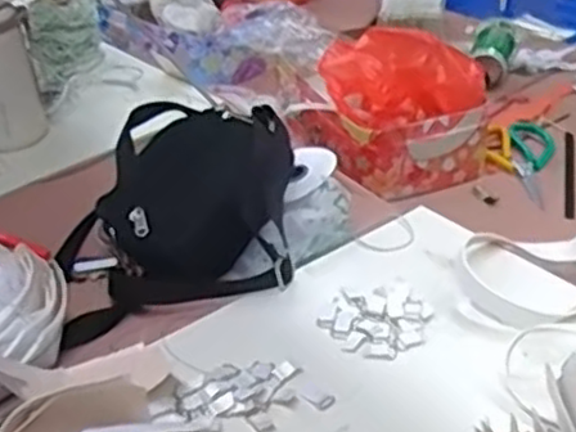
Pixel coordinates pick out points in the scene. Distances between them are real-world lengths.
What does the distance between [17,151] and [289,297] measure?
1.439ft

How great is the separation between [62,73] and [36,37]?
7.2cm

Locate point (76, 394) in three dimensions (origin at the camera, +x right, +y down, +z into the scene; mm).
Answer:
(-139, 117, 564)

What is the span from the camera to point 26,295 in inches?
27.96

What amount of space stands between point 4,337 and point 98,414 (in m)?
0.146

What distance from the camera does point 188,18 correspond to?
1.344 m

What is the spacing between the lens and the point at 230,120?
2.858ft

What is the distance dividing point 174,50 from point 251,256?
0.568m

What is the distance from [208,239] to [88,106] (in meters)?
0.329

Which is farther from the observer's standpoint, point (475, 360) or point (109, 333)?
point (109, 333)

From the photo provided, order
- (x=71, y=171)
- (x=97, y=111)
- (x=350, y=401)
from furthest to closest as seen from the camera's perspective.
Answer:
(x=97, y=111) > (x=71, y=171) > (x=350, y=401)

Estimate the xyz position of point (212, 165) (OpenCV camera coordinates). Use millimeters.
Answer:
(-72, -49, 808)

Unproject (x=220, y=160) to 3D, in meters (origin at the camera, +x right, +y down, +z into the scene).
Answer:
(-0.065, -0.054, 0.811)

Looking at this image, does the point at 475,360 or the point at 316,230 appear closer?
the point at 475,360

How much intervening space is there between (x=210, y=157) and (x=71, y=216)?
0.217m

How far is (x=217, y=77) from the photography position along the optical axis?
1.316 meters

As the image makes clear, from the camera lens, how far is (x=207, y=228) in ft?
2.710

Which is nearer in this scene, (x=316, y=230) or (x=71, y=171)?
(x=316, y=230)

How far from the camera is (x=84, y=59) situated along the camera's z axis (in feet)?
3.888

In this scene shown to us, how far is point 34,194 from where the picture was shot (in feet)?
3.001

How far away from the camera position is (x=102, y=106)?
3.474ft

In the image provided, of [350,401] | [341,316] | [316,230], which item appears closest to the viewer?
[350,401]

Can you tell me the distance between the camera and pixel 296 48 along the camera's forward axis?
117.7cm
